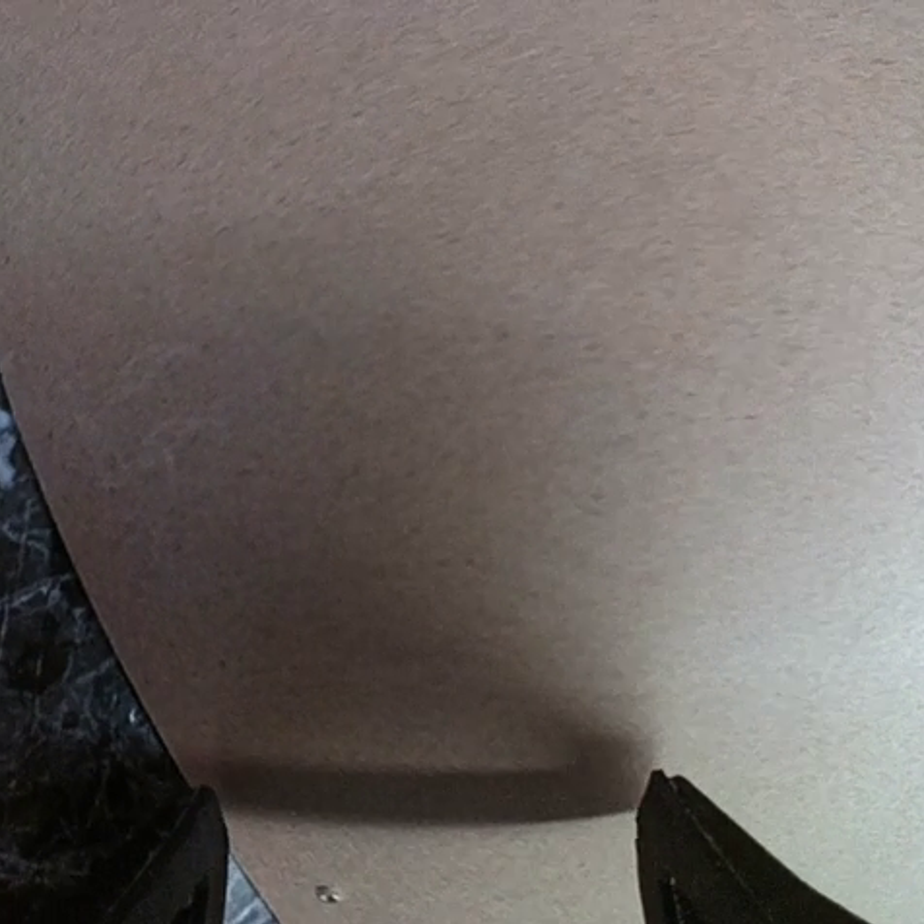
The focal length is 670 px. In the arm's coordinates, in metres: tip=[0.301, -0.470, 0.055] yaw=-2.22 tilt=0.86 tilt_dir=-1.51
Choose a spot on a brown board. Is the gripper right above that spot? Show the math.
Brown board: at (536, 393)
Where the gripper would land: (378, 796)
Gap right in the picture ≈ 0.010 m
Gap up in the picture ≈ 0.064 m
Picture right, in the arm's axes = (cos(yaw), sin(yaw)) = (cos(-2.22), sin(-2.22)) = (-0.605, -0.797)
Picture up, in the arm's axes = (-sin(yaw), cos(yaw)) = (0.797, -0.605)
Move = gap right · picture right + gap up · picture up = 0.010 · (-0.605, -0.797) + 0.064 · (0.797, -0.605) = (0.045, -0.047) m
New position = tip + move = (0.301, -0.470) + (0.045, -0.047) = (0.346, -0.517) m
Distance to move = √(0.045² + (-0.047)²) = 0.065 m
Lined up (within 0.02 m)? 0.065 ≥ 0.02, so no
